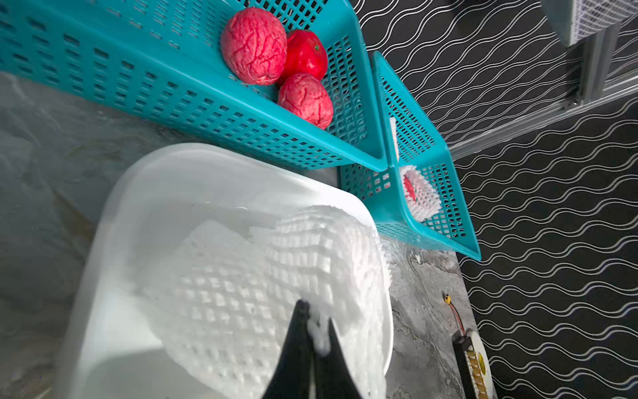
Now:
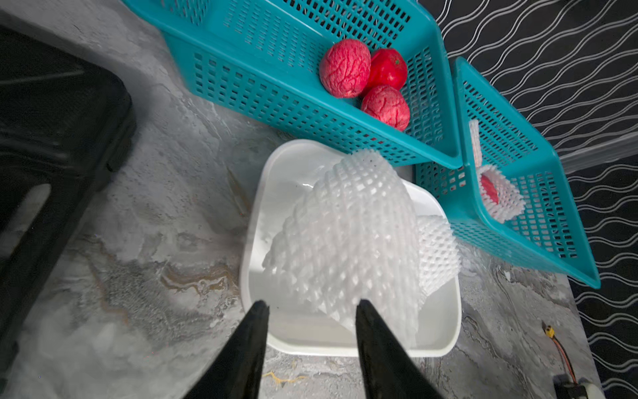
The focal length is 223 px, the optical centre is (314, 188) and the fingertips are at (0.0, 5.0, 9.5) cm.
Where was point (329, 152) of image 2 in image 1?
[236, 160]
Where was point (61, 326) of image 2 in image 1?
out of view
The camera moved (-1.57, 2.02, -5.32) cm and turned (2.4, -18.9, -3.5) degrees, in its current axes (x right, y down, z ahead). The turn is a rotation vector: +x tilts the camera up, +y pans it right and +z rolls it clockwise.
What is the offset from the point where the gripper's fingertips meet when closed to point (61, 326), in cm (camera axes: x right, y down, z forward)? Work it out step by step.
Match in image 1: out of view, so can't triangulate
Depth ≈ 14.9 cm
Right of the camera ≈ -16.9 cm
Down from the camera ≈ 8.6 cm
Offset = (right, down, depth) - fingertips = (-16.9, 8.6, 14.9) - (0.0, 5.0, 9.5) = (-16.9, 3.6, 5.4) cm
Between the fingers? no
